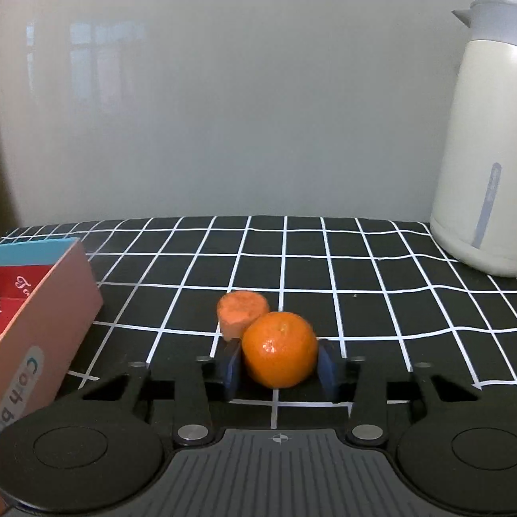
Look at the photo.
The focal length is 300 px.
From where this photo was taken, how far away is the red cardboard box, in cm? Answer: 11.6
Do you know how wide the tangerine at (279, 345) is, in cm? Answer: 3.3
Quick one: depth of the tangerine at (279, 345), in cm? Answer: 12.4
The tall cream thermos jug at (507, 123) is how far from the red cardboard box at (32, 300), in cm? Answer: 34.0
